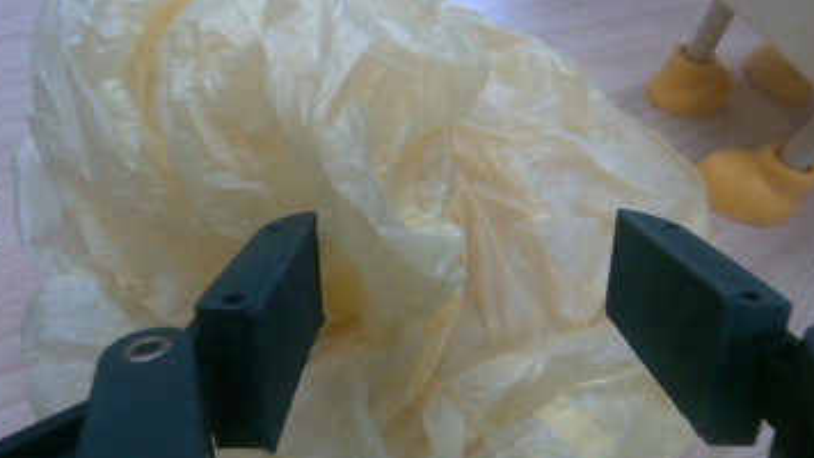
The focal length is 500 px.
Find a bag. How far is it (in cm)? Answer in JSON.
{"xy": [387, 149], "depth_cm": 9.4}
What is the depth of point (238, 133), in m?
0.09
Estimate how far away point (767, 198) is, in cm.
22.3
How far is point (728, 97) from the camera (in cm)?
28.3
